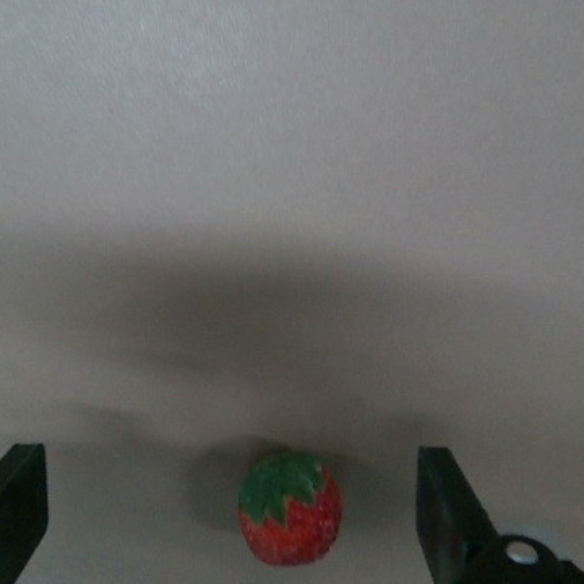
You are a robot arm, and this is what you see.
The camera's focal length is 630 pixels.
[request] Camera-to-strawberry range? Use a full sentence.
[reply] The distance between the lens and the strawberry is 17.9 centimeters.
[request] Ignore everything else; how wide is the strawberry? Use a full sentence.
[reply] The span of the strawberry from edge to edge is 3.0 centimeters.
